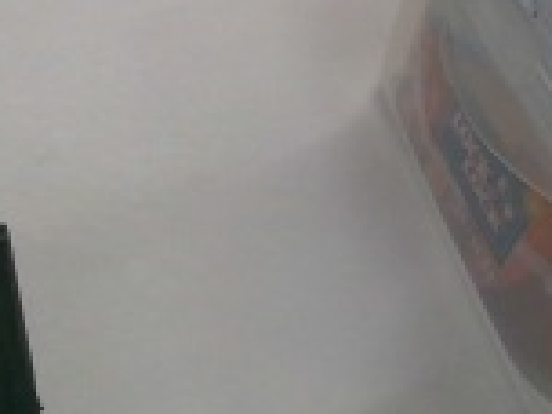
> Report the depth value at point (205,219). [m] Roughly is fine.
The camera is 0.17 m from point (205,219).
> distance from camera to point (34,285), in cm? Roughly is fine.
Somewhere near 15 cm.
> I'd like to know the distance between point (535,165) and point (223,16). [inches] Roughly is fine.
approx 4 in
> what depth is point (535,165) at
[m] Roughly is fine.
Somewhere near 0.13 m.
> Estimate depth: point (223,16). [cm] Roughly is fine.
It's about 21 cm away.
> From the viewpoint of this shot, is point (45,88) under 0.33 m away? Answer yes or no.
yes
